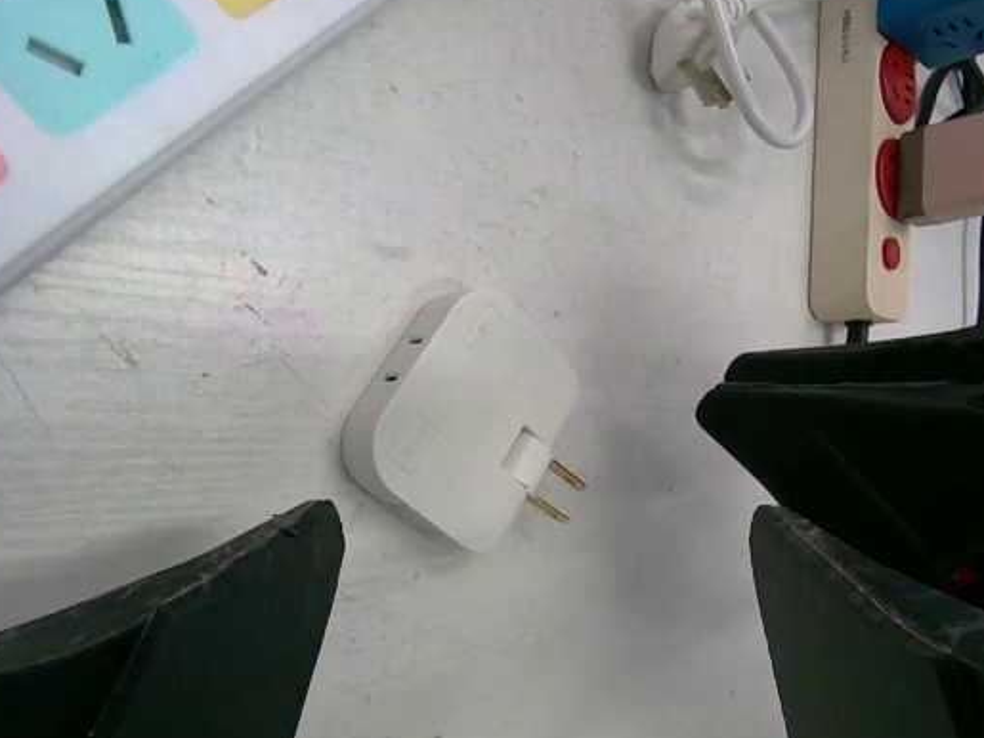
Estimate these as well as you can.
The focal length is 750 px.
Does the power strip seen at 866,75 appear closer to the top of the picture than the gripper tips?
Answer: yes
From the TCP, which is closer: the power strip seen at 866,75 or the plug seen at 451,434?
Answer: plug
